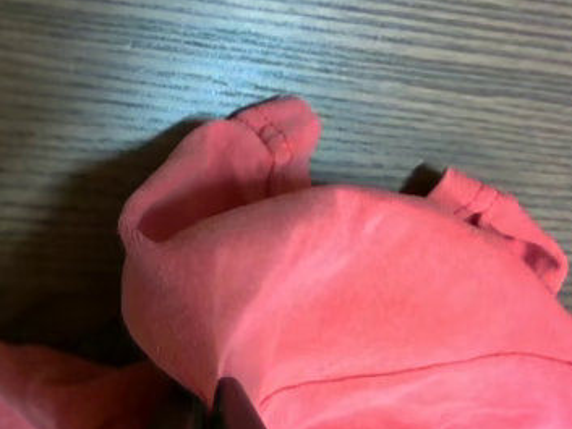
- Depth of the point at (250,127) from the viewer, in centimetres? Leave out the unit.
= 17.2
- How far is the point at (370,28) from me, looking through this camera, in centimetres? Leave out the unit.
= 18.2
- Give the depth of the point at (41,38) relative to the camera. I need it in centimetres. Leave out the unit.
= 14.8
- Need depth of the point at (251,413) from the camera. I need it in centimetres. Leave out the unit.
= 7.6
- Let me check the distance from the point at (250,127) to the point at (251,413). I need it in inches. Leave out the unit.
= 4.4
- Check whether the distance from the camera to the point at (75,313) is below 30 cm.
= yes
